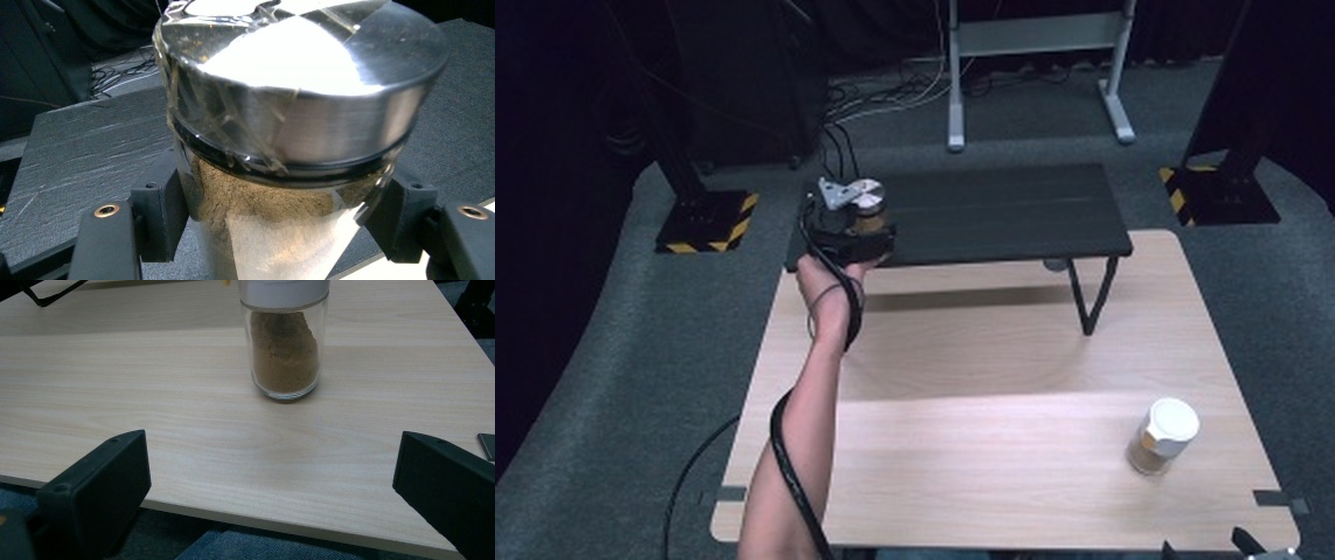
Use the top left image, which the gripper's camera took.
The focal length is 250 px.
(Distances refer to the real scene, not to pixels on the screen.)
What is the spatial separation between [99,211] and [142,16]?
6.333 ft

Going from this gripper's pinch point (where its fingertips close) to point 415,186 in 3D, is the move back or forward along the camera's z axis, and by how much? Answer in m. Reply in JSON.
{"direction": "back", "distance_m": 0.041}

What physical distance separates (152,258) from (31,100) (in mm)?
1562

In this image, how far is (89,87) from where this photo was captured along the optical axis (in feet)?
5.217

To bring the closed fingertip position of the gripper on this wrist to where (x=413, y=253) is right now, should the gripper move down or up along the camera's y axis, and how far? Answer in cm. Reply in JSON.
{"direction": "down", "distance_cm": 2.7}

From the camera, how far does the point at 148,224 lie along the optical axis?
2.85 inches

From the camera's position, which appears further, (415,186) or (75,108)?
(75,108)

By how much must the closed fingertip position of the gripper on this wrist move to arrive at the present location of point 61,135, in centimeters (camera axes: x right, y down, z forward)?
(-15.1, -1.1, 7.7)

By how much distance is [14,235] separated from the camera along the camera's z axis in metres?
0.137

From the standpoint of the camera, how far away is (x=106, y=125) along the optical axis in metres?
0.199

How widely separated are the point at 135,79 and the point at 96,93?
25.9cm

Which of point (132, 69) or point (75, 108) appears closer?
point (75, 108)

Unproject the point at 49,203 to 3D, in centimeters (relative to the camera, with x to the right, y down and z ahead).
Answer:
(-11.9, 3.8, 15.0)

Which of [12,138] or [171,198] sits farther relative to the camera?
[12,138]

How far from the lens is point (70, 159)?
17.5 centimetres

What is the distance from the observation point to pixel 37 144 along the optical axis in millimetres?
185

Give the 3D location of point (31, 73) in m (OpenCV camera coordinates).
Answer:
(-0.996, -0.304, 1.155)

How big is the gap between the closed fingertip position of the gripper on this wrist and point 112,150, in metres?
0.124

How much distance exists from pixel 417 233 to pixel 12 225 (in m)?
0.195

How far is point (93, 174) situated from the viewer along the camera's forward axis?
0.543 feet

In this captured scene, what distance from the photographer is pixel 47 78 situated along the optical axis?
119.6cm

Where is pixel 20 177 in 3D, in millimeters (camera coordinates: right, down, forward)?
(-148, 25, 164)

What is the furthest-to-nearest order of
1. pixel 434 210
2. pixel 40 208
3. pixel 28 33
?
pixel 28 33
pixel 40 208
pixel 434 210

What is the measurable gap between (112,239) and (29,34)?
4.667 feet

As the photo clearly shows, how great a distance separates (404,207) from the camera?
7.2 centimetres

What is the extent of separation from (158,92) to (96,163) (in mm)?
87

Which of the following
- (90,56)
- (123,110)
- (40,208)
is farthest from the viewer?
(90,56)
